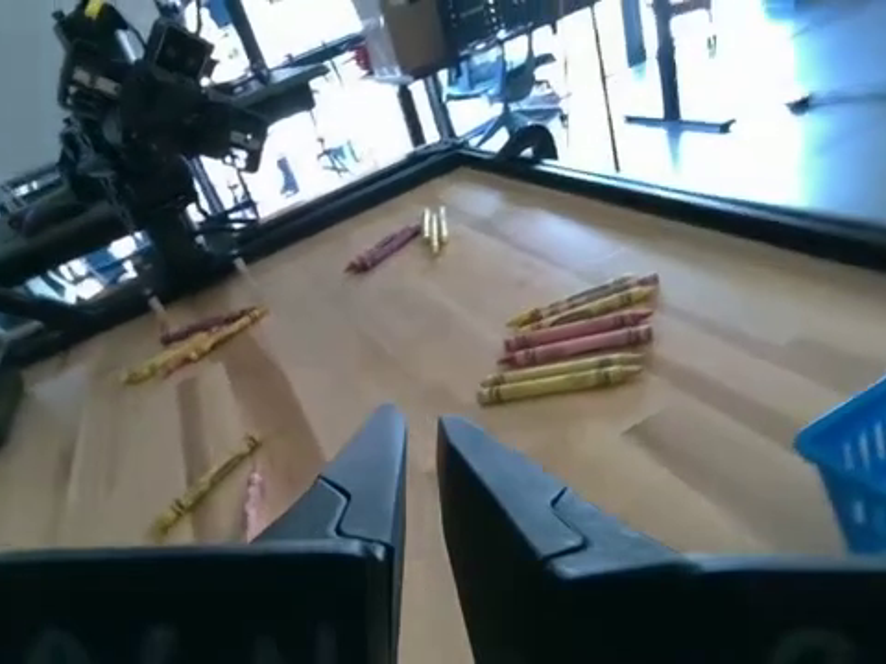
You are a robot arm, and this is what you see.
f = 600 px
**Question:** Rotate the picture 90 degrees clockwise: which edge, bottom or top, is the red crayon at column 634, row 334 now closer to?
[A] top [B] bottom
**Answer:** [B]

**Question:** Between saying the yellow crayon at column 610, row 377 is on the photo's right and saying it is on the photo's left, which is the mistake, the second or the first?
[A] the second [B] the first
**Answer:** [A]

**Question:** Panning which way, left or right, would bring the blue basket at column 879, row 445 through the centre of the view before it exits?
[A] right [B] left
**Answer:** [A]

